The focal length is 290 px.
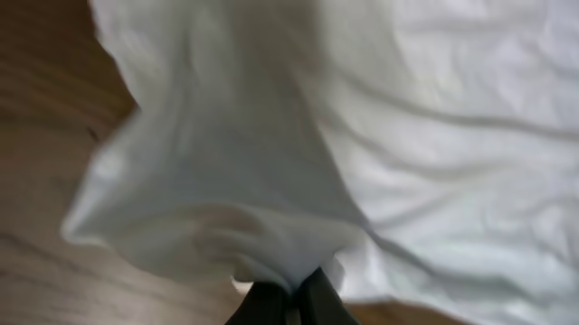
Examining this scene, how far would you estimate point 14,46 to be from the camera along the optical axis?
0.477 ft

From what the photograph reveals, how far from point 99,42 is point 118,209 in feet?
0.299

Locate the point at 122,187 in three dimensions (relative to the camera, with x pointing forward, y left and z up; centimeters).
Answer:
(15.6, 9.1, -1.3)

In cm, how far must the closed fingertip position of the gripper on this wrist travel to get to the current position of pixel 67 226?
13.6

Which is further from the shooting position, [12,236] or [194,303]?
[194,303]

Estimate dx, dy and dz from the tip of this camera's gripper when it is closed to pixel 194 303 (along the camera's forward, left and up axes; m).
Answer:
(0.091, 0.062, -0.057)

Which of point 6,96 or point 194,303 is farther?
point 194,303

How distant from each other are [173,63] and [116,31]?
0.032 m

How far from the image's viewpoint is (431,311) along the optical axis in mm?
262

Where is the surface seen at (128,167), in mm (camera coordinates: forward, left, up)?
(157, 88, -2)

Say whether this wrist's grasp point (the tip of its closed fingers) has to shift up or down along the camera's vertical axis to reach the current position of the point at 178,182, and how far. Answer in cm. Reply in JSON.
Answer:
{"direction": "up", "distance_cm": 2.3}

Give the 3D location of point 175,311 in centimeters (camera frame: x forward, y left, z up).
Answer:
(18.3, 7.3, -9.4)

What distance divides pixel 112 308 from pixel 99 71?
0.136 metres

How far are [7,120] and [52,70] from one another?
0.108 ft

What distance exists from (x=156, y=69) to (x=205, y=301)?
0.482 ft

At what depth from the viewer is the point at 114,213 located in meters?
0.155

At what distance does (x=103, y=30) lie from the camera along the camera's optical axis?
0.156 m

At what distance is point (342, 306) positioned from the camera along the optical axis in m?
0.061

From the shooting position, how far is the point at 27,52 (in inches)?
5.80

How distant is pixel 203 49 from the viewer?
174 mm

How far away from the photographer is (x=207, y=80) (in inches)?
6.80

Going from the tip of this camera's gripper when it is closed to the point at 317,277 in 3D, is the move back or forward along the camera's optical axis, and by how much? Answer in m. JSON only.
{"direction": "back", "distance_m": 0.022}

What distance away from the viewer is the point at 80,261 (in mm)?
163

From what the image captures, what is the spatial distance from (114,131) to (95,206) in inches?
1.66
